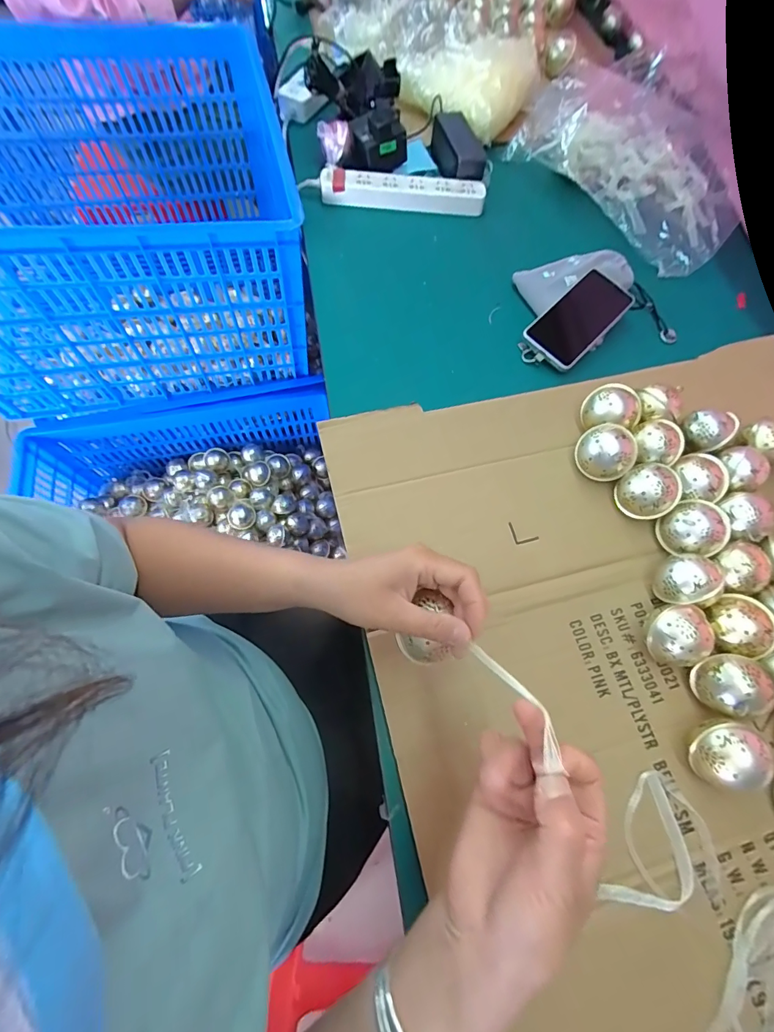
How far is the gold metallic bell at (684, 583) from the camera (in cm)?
40.8
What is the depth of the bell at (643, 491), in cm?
44.8
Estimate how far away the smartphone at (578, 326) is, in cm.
55.3
